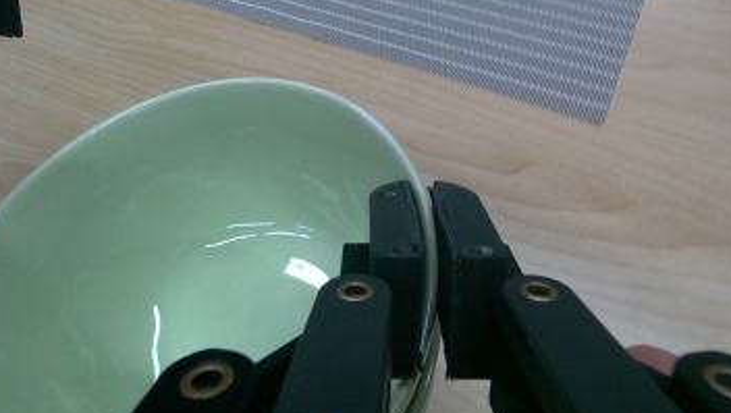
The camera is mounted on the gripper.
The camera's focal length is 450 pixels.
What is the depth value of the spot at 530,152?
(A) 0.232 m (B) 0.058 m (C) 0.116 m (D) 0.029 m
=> (A)
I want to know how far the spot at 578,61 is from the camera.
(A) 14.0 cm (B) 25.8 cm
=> (B)
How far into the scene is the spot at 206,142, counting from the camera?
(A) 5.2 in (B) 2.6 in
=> (A)
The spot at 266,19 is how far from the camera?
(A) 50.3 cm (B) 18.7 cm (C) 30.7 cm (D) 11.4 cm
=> (C)
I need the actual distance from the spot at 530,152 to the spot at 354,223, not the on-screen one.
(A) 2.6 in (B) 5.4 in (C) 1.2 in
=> (B)
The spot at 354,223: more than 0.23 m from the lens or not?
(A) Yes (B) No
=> (B)
